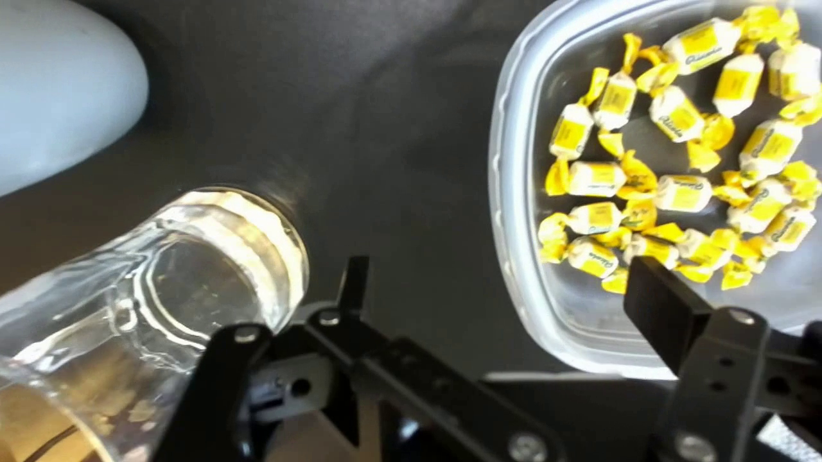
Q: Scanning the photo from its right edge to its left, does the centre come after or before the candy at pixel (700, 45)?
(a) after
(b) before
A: a
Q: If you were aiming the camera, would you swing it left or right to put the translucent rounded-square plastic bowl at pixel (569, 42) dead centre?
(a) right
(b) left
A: a
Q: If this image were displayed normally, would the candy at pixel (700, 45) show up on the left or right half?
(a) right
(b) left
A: a
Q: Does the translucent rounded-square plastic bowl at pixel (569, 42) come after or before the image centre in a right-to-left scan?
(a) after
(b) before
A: b
